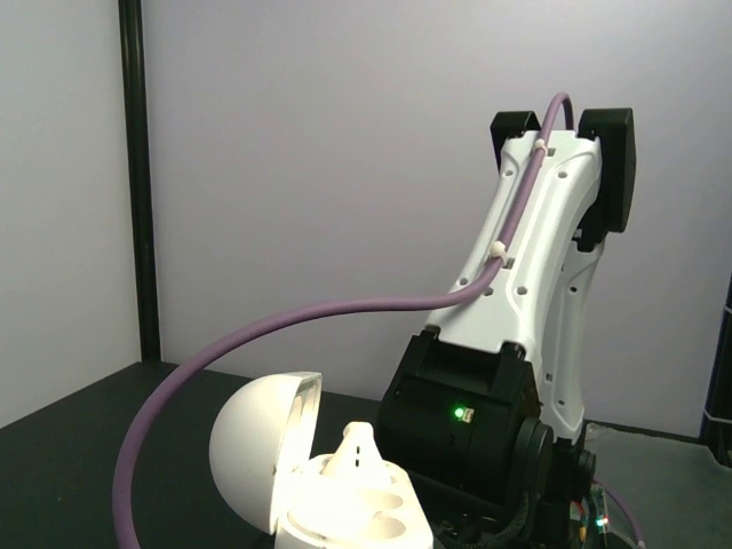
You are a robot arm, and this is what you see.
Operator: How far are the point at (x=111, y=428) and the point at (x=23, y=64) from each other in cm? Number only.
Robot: 55.9
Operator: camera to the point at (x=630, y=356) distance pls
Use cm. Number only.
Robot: 77.3
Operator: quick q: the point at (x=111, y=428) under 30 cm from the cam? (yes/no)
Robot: No
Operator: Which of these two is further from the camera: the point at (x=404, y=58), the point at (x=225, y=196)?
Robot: point at (x=225, y=196)
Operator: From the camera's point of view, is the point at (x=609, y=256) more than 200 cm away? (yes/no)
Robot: No
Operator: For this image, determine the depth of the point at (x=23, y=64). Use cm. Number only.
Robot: 71.6
